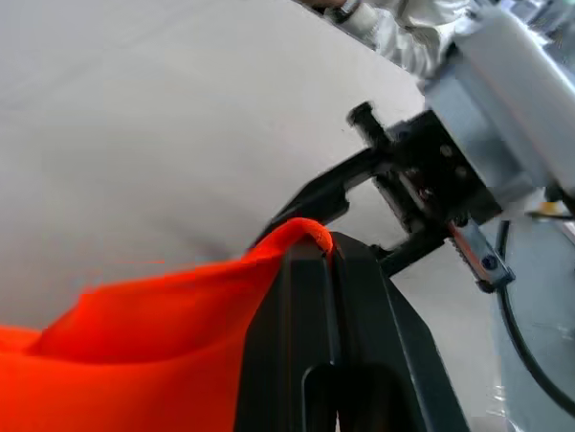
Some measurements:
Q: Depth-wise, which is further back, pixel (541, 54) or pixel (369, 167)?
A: Pixel (369, 167)
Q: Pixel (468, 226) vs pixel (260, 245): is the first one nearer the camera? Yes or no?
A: No
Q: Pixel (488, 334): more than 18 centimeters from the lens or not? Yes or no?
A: Yes
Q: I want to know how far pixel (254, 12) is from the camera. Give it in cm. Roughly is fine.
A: Roughly 49 centimeters
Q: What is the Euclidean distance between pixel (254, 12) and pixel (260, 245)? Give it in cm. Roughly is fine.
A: Roughly 48 centimeters
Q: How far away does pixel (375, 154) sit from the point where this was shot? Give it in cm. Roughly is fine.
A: Roughly 17 centimeters
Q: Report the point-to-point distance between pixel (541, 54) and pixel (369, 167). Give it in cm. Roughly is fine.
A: Roughly 8 centimeters
